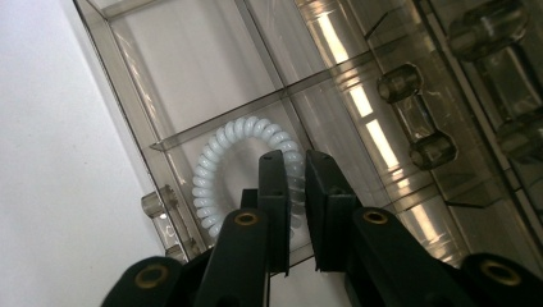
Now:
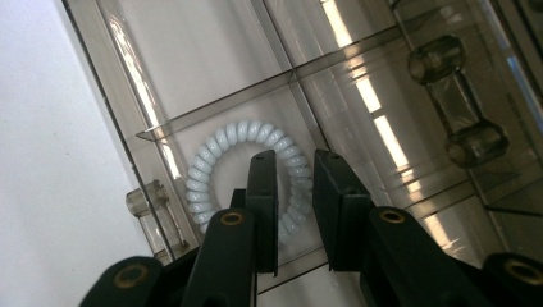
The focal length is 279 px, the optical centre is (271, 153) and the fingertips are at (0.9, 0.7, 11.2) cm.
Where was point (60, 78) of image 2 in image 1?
[79, 97]
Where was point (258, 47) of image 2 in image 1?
[253, 68]
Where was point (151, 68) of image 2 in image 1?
[160, 87]
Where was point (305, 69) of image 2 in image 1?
[295, 87]
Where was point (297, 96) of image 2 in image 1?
[288, 110]
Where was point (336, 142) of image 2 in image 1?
[324, 149]
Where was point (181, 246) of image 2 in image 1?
[189, 242]
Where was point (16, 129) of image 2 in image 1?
[39, 143]
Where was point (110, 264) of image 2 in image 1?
[130, 263]
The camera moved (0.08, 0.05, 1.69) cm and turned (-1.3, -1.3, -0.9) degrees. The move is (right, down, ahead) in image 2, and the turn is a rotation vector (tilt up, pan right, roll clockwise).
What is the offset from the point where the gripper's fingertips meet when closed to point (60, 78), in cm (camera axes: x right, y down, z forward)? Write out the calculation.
In image 1: (79, 97)
Lens distortion: small
Without the rotation = (79, 97) rotated by (1.3, 1.3, 0.9) degrees = (88, 88)
Disparity in x = 88 - 60 = 28 px
Pixels from centre = 88 - 271 = -183 px
Depth = (focal length × move right - pixels from centre × move ahead) / disparity = (279 × 0.08 - (-183) × 1.69) / 28 = (22.32 - (-309.27)) / 28 = 331.59 / 28 = 11.8 cm
Right of the camera = (x - centre x) × depth / focal length = (60 - 271) × 11.8 / 279 = -8.9 cm
Down from the camera = (y - centre y) × depth / focal length = (78 - 153) × 11.8 / 279 = -3.2 cm
From the fingertips = (right, down, depth) - fingertips = (-8.9, -3.2, 11.8) - (0.9, 0.7, 11.2) = (-9.8, -3.9, 0.6) cm
Would the fingertips close on that exact spot? no
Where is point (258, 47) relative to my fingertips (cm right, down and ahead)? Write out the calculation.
In image 1: (253, 68)
Lens distortion: small
Without the rotation = (253, 68) rotated by (1.3, 1.3, 0.9) degrees = (261, 61)
Disparity in y = 61 - 47 = 14 px
Pixels from centre = 61 - 153 = -92 px
Depth = (focal length × move down - pixels from centre × move ahead) / disparity = (279 × 0.05 - (-92) × 1.69) / 14 = (13.95 - (-155.48)) / 14 = 169.43 / 14 = 12.1 cm
Right of the camera = (x - centre x) × depth / focal length = (258 - 271) × 12.1 / 279 = -0.6 cm
Down from the camera = (y - centre y) × depth / focal length = (47 - 153) × 12.1 / 279 = -4.6 cm
From the fingertips = (right, down, depth) - fingertips = (-0.6, -4.6, 12.1) - (0.9, 0.7, 11.2) = (-1.5, -5.3, 0.9) cm
Would the fingertips close on that exact spot? no
